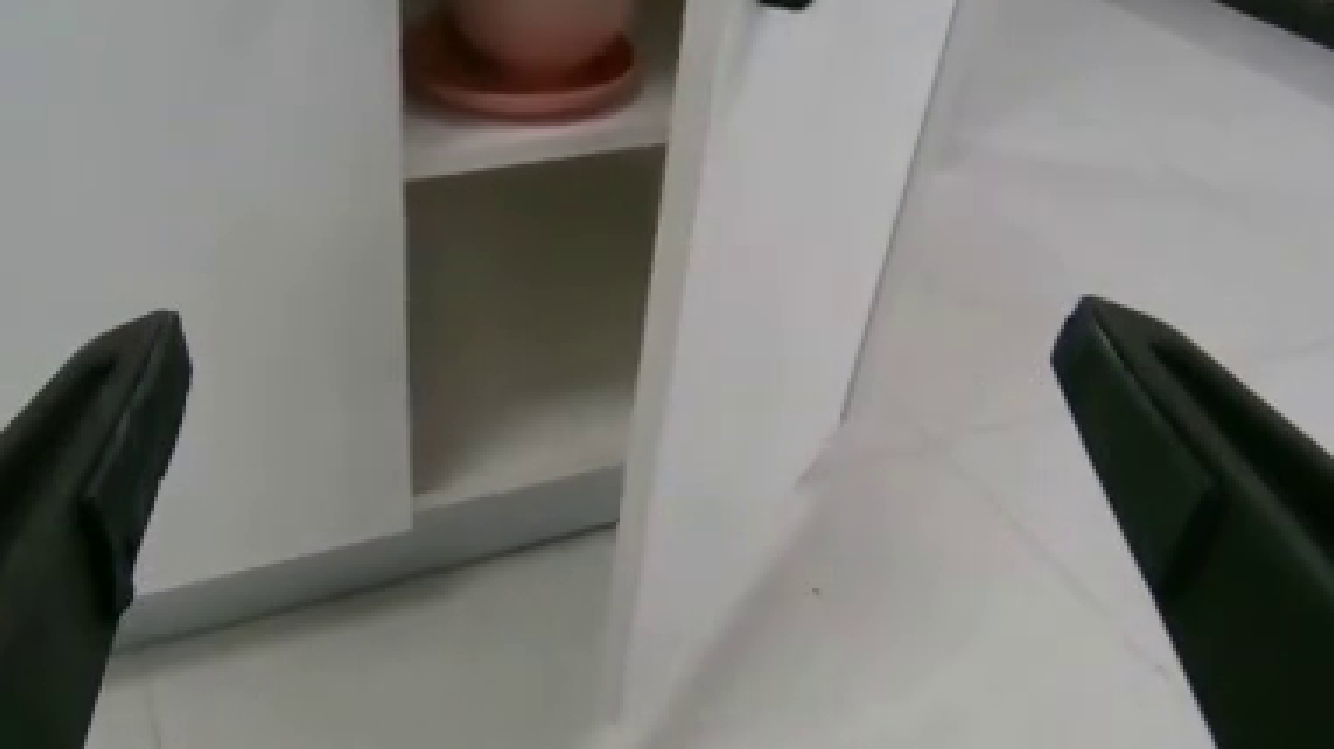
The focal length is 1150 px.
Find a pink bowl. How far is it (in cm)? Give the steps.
Position in the image: (547, 15)
Edge pixels: (449, 8), (635, 8)
Size in the image = 635 - 449 = 186 px
Physical size ≈ 12.5 cm
Depth = focal length * physical size / size in the image = 1150 * 12.5 / 186 = 77.3 cm
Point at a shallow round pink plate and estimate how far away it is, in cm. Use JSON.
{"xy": [456, 78], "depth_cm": 76.3}
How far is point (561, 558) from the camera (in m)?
0.997
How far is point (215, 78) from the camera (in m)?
0.613
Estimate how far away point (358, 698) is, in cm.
87.2
